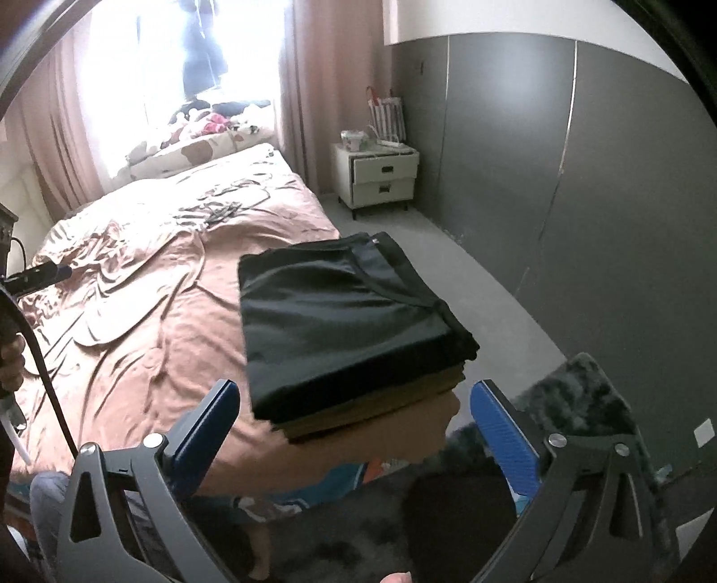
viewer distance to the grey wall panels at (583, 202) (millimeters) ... 852
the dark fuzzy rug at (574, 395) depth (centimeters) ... 77.6
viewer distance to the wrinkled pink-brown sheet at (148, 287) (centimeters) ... 56.9
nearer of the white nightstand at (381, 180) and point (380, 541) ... point (380, 541)
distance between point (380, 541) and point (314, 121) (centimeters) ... 215.3
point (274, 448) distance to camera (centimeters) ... 33.4
